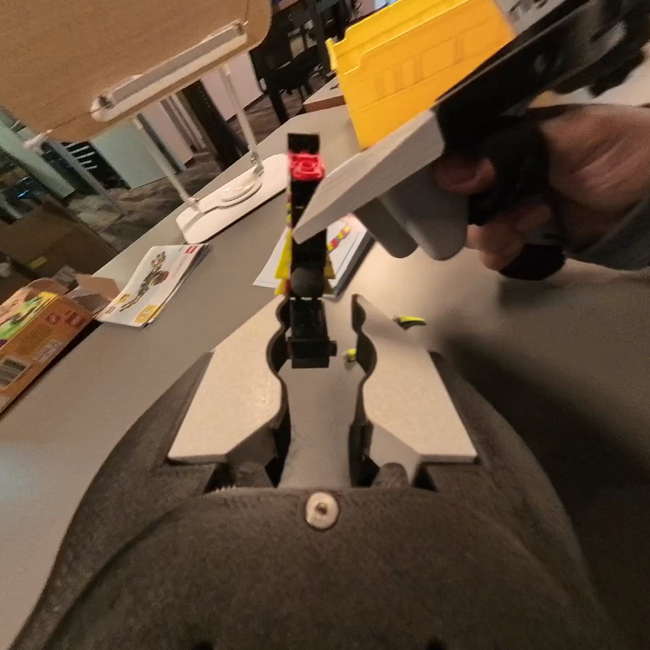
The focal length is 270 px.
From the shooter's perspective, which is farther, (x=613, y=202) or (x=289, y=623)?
(x=613, y=202)

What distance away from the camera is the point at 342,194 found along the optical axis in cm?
10.4

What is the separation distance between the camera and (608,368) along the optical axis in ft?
0.455

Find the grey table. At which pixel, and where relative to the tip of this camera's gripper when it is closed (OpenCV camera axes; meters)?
(158,369), offset (-0.156, 0.057, 0.103)

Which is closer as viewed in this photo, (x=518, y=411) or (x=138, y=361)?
(x=518, y=411)

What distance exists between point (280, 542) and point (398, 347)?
6.7cm

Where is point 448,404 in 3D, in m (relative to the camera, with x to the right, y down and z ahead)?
(0.034, 0.022, 0.076)

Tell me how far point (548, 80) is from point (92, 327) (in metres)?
0.459

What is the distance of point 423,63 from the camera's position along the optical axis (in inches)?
12.80

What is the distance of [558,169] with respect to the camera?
0.385 ft

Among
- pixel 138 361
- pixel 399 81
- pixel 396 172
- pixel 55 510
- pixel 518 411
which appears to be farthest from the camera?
pixel 399 81

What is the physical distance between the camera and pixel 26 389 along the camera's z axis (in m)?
0.310

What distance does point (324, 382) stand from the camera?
18.9 cm

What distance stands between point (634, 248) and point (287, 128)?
0.675 metres

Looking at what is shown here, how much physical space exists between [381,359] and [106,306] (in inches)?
16.13

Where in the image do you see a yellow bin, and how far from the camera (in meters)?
(415, 63), 0.324 meters

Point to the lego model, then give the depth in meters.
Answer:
[306, 225], 0.111 meters

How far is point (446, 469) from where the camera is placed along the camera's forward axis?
0.200ft

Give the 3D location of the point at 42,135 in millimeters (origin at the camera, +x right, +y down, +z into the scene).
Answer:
(-297, -199, 287)

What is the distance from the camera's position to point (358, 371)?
0.607 ft
